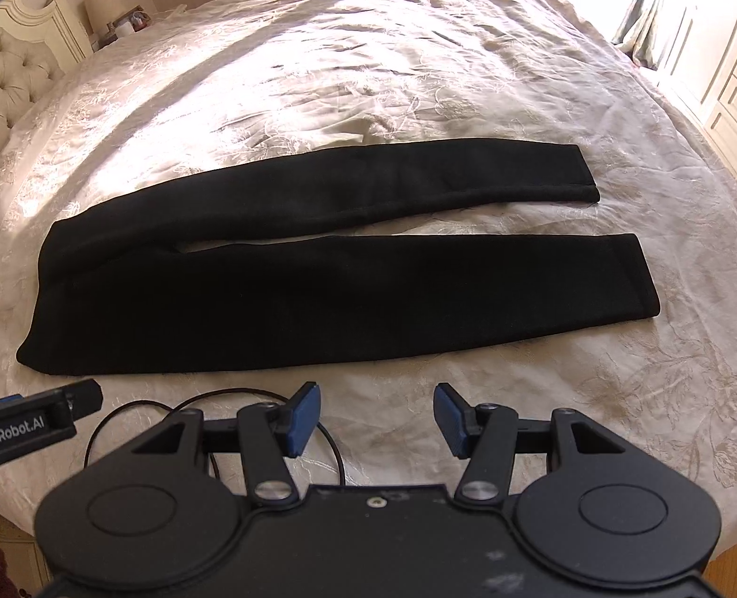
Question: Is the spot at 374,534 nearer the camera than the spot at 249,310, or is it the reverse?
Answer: the spot at 374,534

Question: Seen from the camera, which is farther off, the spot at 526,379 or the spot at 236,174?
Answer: the spot at 236,174

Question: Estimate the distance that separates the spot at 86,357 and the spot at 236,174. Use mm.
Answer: about 277 mm

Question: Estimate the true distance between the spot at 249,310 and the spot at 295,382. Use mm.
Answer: about 77 mm

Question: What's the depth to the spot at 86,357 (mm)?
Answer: about 299 mm

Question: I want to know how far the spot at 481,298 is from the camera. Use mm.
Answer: about 273 mm

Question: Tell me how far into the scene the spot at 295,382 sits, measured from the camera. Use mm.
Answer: about 270 mm

